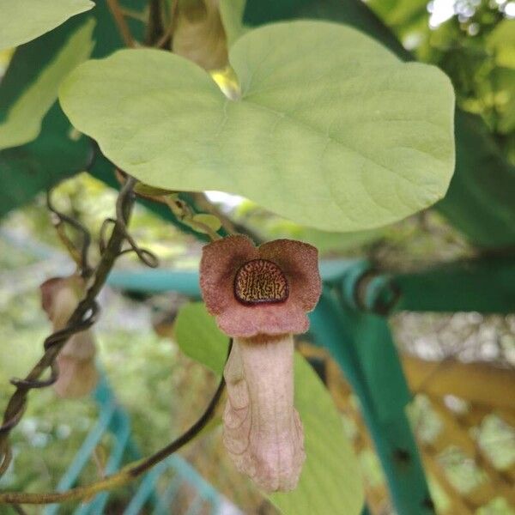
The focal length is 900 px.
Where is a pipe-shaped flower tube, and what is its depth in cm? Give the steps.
Position in the image: (262, 348)
Edges: (246, 237), (269, 491)
Span in the image = sqrt((269 - 246)**2 + (491 - 237)**2) = 255 px
Actual span ~ 5.2 cm
Depth = focal length * actual span / span in the image = 900 * 5.2 / 255 = 18.4 cm
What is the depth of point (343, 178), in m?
0.165
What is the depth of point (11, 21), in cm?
19.0
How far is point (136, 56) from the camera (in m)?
0.202
